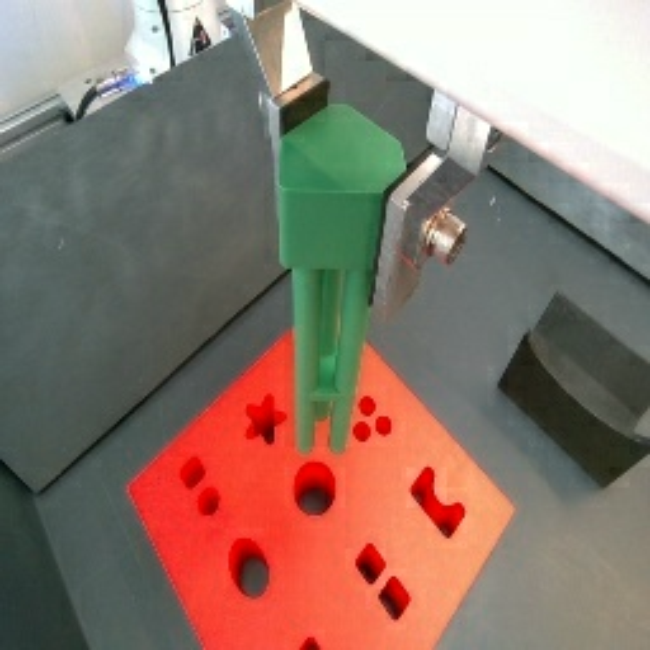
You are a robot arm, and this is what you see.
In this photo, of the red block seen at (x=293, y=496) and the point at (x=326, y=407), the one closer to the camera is the point at (x=326, y=407).
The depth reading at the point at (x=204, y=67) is 432 millimeters.
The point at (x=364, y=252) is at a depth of 140 millimeters.
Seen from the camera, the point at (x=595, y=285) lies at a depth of 491 millimeters.
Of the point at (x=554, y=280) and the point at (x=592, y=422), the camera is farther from the point at (x=554, y=280).
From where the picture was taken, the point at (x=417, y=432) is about 351 millimeters away.
